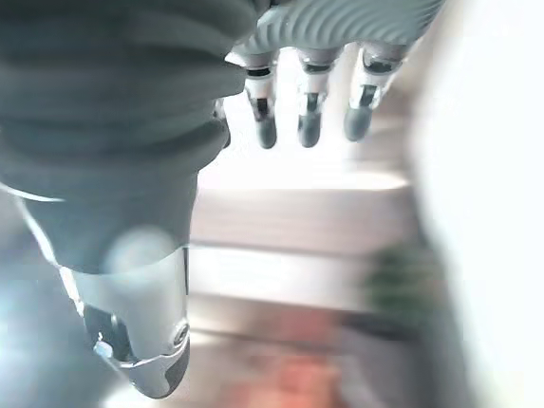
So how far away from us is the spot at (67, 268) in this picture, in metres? Estimated at 0.067 metres.
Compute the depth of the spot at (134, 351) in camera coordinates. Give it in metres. Estimated at 0.088 metres.
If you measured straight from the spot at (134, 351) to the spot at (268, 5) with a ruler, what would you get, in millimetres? Approximately 98 millimetres.
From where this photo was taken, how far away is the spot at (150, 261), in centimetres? I'd estimate 7.3 centimetres.
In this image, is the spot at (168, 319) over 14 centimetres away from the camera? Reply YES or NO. NO
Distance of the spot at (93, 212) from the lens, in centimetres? About 6.1 centimetres from the camera.
